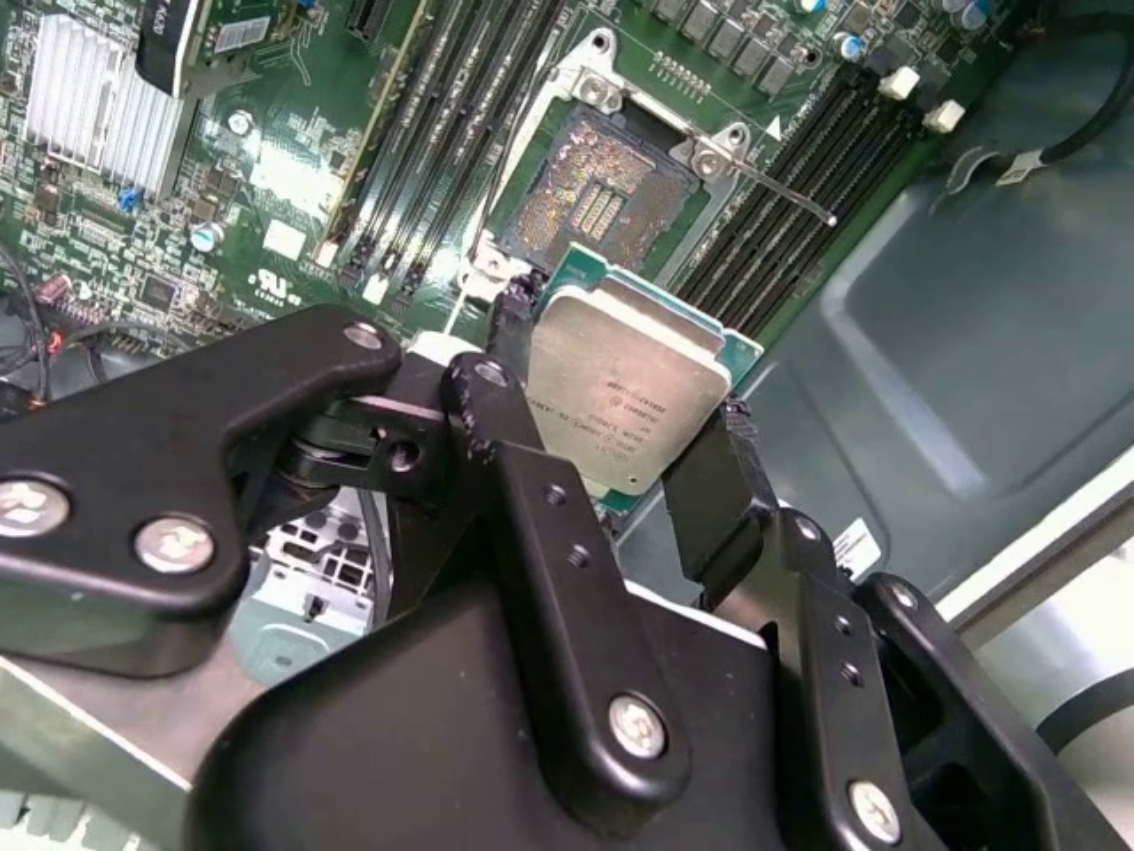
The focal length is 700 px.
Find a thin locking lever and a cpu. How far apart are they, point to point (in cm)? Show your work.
Thin locking lever: pixel (789, 194), depth ≈ 25.1 cm
Cpu: pixel (622, 405), depth ≈ 14.8 cm
Offset across the image ≈ 10.4 cm
Depth offset = 25.1 - 14.8 = 10.3 cm
Distance = √(offset across the image² + depth offset²) = √(10.4² + 10.3²) = 14.6 cm
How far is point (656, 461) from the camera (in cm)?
15.6
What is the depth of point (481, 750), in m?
0.061
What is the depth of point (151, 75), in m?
0.170
